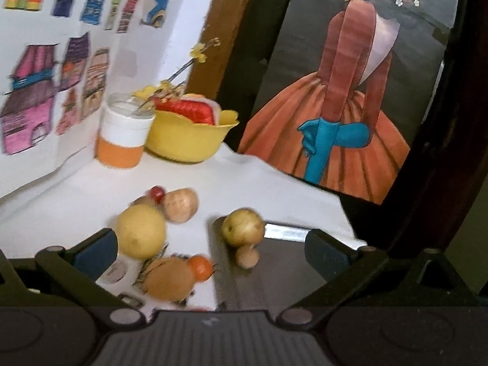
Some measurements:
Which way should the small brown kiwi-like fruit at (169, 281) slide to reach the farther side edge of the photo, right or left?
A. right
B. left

A.

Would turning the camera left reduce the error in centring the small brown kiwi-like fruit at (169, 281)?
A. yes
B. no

A.

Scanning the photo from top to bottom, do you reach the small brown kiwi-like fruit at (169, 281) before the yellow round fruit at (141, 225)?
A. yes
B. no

B.

